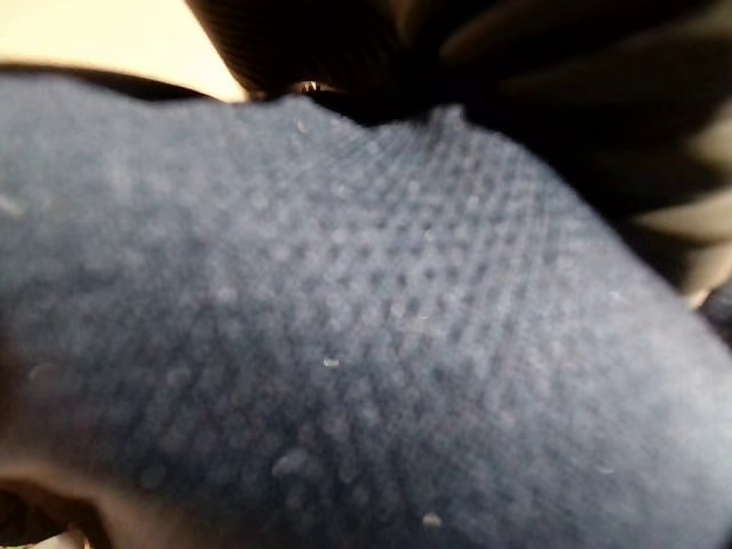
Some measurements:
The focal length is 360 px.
Input: Find out if the spot at 312,364 is farther than 3 inches from the camera
Yes or no?
Output: No.
Input: Can you tell how far the spot at 129,307 is from the camera, in inches?
Output: Approximately 2.0 inches.
Input: What's the z-distance of the spot at 542,482 from the camera, in inches?
Output: Approximately 2.0 inches.
